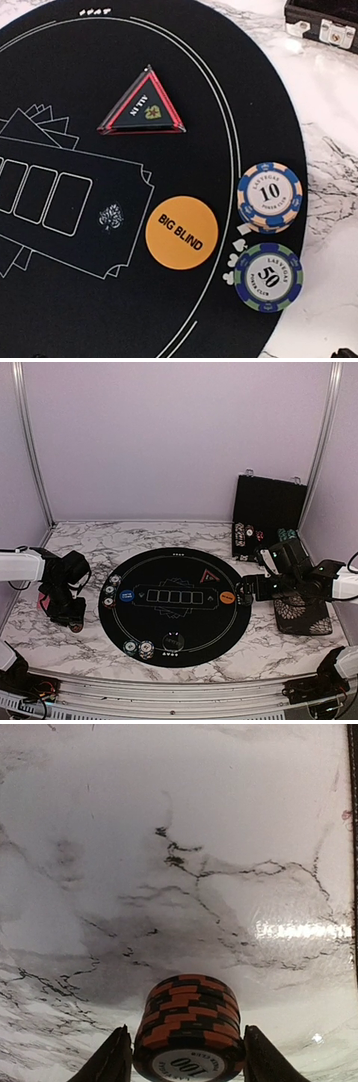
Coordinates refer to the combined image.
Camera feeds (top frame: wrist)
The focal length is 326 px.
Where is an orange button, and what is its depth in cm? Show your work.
Location: (181, 231)
Edge pixels: (181, 196), (181, 270)
Apparent size = 270 - 196 = 74 px
Real size ~ 4.9 cm
Distance = focal length * real size / apparent size = 326 * 4.9 / 74 = 21.6 cm
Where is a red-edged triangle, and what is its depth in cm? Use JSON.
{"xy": [141, 105], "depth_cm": 24.1}
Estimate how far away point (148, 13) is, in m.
0.275
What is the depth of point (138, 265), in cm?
21.7
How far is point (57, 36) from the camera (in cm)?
29.6
